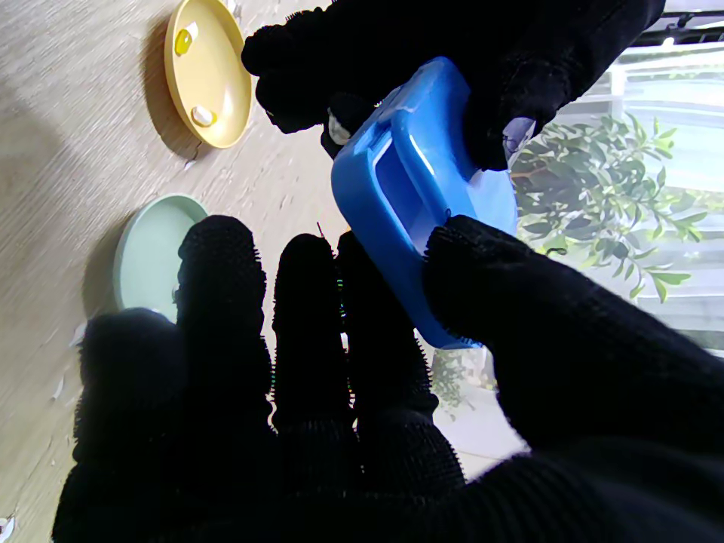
How far is the spot at column 716, row 293 from where the picture was taken?
[a] 21 cm [b] 94 cm [c] 57 cm [d] 34 cm
c
10 cm — is the spot at column 704, row 375 closer than that to the camera?
[a] No [b] Yes
b
distance camera the spot at column 661, row 105
[a] 151 cm [b] 631 cm [c] 309 cm [d] 74 cm
d
Looking at this photo, what's the depth of the spot at column 13, row 87?
[a] 57 cm [b] 17 cm [c] 31 cm [d] 9 cm
b
Tell me the distance between the spot at column 13, row 87 and the spot at column 716, row 293.
[a] 563 cm [b] 287 cm [c] 74 cm [d] 146 cm
c
If I'm looking through this camera, how far away is the spot at column 173, row 32?
[a] 35 cm [b] 25 cm
b
Say whether the spot at column 495, row 127 is located less than 30 cm from the camera that shot this.
[a] Yes [b] No
a
